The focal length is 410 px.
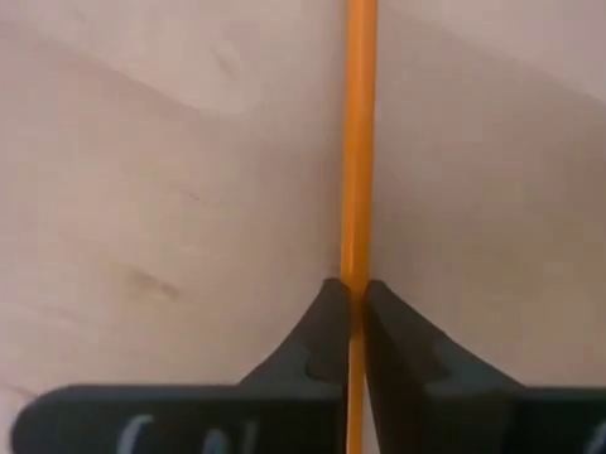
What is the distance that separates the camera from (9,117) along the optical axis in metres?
0.119

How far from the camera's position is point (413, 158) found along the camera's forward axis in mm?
112

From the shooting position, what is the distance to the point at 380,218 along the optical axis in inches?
4.52

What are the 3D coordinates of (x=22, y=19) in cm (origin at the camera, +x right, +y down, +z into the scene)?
(-7.8, -5.8, 11.6)

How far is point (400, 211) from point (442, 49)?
4.5 cm

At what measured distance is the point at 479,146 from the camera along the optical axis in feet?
0.364

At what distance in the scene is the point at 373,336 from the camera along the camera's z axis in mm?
88

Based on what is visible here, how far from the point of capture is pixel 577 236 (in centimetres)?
11.2

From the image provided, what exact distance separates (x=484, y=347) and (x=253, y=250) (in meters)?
0.073

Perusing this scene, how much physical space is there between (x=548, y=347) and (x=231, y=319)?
9.3 centimetres

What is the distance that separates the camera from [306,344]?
0.073m

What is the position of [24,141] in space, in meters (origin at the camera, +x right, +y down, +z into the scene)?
(-0.079, -0.024, 0.119)

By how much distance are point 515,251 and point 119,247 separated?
0.114 metres

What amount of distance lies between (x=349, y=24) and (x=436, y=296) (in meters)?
0.079

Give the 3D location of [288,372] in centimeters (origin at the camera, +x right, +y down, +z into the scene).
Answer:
(-0.2, 2.3, 6.4)

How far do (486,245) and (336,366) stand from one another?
69 mm

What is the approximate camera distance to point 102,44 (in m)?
0.115

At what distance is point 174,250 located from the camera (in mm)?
120
